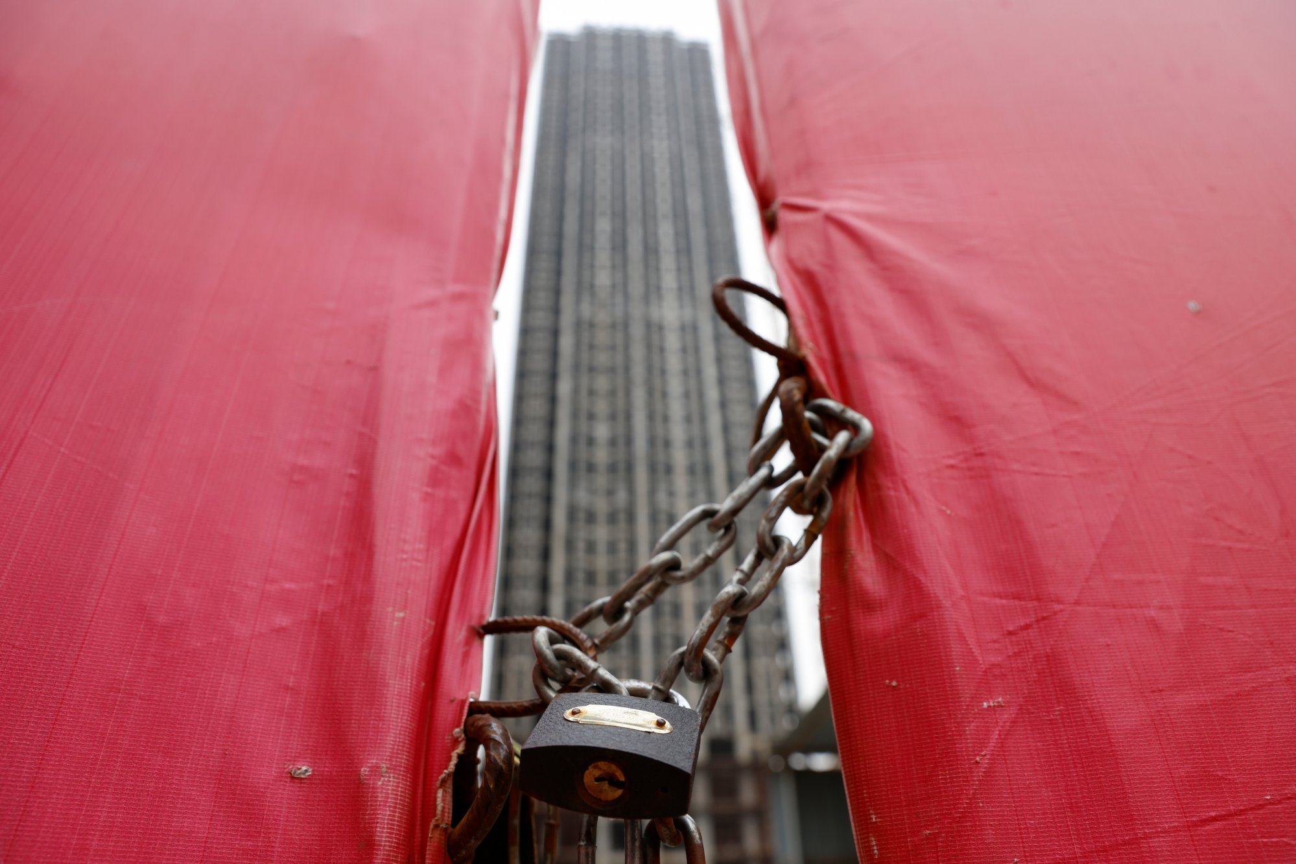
how long the brass nameplate on padlock at <618, 718> in real life
Options: 3.4 centimeters | 0.8 centimeters | 1.6 centimeters | 7.1 centimeters
3.4 centimeters
Judging from the image, how far is the brass nameplate on padlock at <618, 718> from the padlock at <613, 756>?
1.5 centimeters
How far is the padlock at <613, 756> from where the picture was taken?
Options: 49.3 centimeters | 29.3 centimeters
29.3 centimeters
